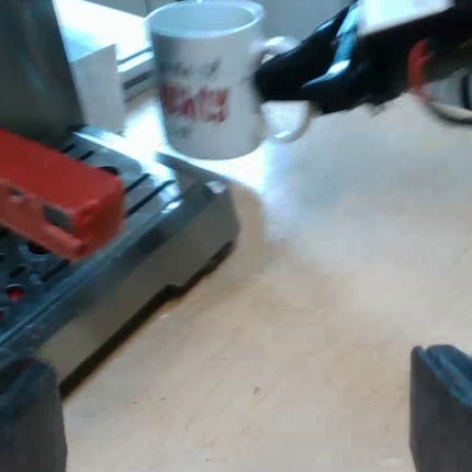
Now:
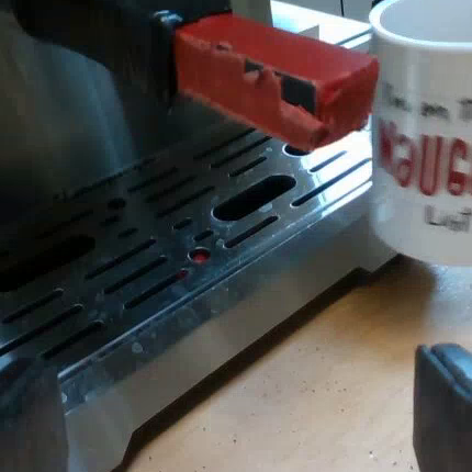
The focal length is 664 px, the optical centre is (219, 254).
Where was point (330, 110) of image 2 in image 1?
[87, 229]
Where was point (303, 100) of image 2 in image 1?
[62, 222]
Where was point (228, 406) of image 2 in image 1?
hidden
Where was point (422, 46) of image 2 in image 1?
moved
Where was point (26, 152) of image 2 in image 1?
out of view
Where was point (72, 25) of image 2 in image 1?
out of view
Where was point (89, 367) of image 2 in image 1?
out of view
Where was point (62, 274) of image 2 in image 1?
out of view
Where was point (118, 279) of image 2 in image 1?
out of view
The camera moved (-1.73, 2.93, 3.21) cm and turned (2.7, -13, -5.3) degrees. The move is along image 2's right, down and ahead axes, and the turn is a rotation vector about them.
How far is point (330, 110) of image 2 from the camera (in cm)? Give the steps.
In image 1: (87, 229)
Lens distortion: small
Without the rotation = (87, 229) rotated by (-2.7, 13, 5.3) degrees = (241, 256)
Parallax in y = 256 - 110 = 146 px
Pixels from centre = 256 - 254 = 2 px
Depth = (focal length * move down - pixels from centre * move ahead) / parallax = (664 * 2.93 - 2 * 3.21) / 146 = (1945.52 - 6.42) / 146 = 1939.1 / 146 = 13.3 cm
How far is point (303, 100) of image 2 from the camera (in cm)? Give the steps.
In image 1: (62, 222)
Lens distortion: small
Without the rotation = (62, 222) rotated by (-2.7, 13, 5.3) degrees = (217, 247)
Parallax in y = 247 - 100 = 147 px
Pixels from centre = 247 - 254 = -7 px
Depth = (focal length * move down - pixels from centre * move ahead) / parallax = (664 * 2.93 - (-7) * 3.21) / 147 = (1945.52 - (-22.47)) / 147 = 1967.99 / 147 = 13.4 cm
